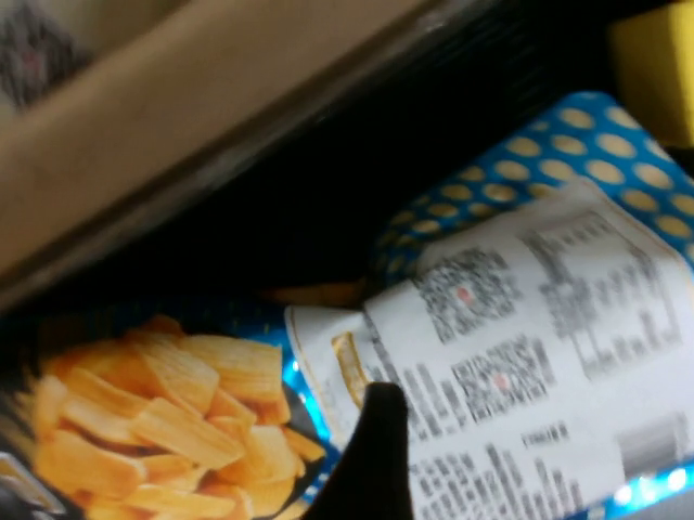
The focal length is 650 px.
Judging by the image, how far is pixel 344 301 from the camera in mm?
218

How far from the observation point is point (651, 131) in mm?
222

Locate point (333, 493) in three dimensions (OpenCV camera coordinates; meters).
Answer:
(-0.001, 0.027, 0.077)

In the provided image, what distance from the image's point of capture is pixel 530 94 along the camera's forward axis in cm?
21.8

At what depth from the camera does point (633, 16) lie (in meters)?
0.207

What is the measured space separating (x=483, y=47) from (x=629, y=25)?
0.045 meters

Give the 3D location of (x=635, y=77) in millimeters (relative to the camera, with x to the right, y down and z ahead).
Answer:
(96, -62, 215)

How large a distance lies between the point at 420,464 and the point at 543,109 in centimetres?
12.3

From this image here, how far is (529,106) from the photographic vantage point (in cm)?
21.9

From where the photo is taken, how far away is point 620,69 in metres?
0.218

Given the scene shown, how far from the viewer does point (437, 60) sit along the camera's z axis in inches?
8.34

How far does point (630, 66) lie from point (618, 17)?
0.63 inches

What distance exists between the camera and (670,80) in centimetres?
20.5

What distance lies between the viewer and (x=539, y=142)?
0.703 feet

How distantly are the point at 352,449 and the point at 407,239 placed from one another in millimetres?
128

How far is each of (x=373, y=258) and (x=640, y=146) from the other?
9.1cm

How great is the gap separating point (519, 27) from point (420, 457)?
5.45 inches

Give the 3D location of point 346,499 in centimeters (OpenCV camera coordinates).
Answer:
(0.0, 2.7, 7.6)
